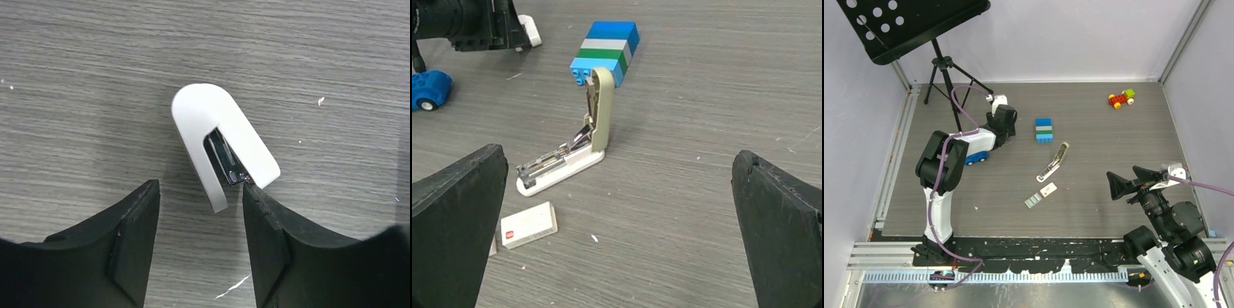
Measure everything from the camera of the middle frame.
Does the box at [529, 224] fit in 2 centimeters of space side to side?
No.
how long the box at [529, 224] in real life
About 5.8 centimeters.
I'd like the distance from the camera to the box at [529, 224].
About 42.0 centimeters.
